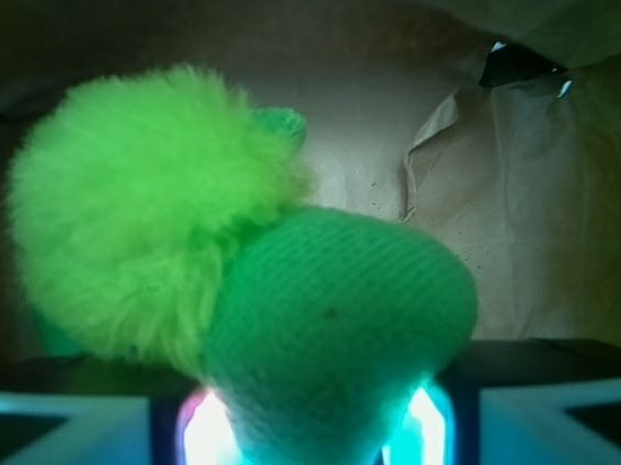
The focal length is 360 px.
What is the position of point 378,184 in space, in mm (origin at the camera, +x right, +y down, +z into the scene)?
(31, -22, 165)

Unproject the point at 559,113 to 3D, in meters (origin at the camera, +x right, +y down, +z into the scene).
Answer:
(0.106, -0.051, 0.151)

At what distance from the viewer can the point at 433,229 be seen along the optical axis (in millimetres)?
165

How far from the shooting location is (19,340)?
0.16 meters

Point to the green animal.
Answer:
(295, 309)

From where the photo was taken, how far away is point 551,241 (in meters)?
0.16

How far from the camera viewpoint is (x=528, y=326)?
16.7 cm

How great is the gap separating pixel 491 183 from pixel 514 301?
0.06 meters

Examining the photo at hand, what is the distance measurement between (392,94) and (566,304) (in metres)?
0.12

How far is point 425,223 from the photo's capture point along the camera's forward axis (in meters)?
0.17

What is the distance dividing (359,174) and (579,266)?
10.7 cm

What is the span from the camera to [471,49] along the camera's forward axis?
0.488ft

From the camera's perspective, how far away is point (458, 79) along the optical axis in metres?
0.16

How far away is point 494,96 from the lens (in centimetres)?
16.0
